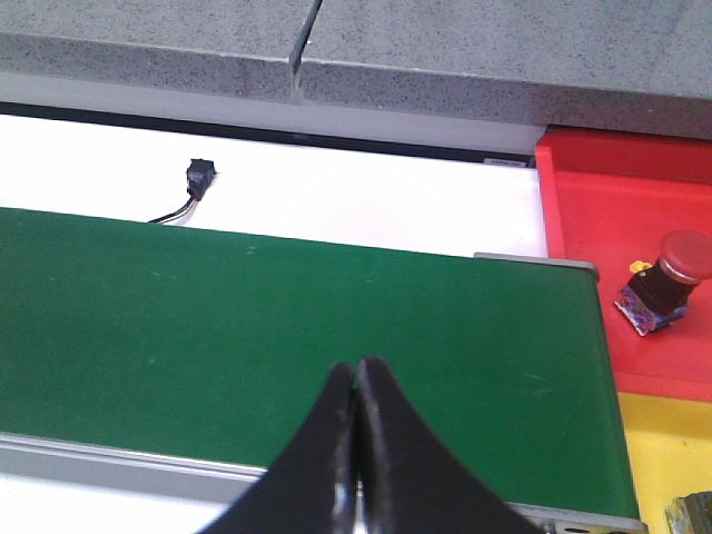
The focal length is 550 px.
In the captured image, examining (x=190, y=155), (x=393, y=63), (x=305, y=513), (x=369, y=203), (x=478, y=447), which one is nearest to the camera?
(x=305, y=513)

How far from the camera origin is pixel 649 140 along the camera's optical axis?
0.472 m

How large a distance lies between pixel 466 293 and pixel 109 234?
0.767 ft

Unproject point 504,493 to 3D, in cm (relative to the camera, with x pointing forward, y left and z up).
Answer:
(26.4, -7.3, -11.4)

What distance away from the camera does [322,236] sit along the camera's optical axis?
457mm

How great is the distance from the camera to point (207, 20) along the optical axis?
49.1 cm

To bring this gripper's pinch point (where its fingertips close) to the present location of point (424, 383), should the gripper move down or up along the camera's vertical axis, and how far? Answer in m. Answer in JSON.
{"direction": "down", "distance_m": 0.038}

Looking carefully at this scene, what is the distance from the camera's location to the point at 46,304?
12.90 inches

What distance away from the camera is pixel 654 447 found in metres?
0.347

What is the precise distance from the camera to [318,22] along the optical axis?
492 millimetres

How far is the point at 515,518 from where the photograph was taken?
0.202 ft

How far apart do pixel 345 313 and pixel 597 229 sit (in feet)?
0.849

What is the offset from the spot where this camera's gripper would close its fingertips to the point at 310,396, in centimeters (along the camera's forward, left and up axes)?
(17.7, 2.5, -4.4)

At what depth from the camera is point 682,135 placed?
0.455m

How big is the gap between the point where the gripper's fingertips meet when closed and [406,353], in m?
0.198

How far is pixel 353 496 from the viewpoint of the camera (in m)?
0.070

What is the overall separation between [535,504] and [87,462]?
22.7cm

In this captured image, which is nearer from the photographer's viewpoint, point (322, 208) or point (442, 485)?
point (442, 485)

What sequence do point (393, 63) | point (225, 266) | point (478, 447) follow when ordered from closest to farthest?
point (478, 447) → point (225, 266) → point (393, 63)

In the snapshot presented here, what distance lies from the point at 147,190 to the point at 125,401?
0.246 metres

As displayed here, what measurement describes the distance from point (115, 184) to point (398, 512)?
0.490 metres

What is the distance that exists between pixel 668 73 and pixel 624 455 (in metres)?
0.321

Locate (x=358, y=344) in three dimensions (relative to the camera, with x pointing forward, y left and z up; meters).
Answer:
(0.314, -0.004, -0.052)

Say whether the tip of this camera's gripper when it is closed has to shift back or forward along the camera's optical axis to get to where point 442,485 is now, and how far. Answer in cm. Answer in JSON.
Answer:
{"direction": "back", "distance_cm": 4.7}

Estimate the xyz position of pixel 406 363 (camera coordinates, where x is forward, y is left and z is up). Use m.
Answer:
(0.307, -0.030, -0.061)

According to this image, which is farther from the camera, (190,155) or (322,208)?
(190,155)

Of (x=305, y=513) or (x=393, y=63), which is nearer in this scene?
(x=305, y=513)
